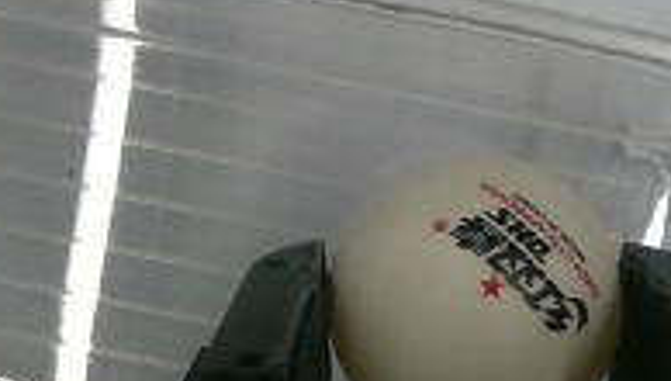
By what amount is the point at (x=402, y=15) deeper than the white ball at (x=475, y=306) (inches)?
2.8 inches

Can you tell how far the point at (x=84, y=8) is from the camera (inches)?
6.1 inches

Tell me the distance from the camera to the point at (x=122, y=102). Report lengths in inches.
6.2 inches

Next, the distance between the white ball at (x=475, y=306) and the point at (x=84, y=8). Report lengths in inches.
4.4 inches

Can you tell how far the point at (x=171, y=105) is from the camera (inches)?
6.1 inches

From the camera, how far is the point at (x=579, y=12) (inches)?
5.7 inches

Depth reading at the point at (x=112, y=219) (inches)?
6.3 inches

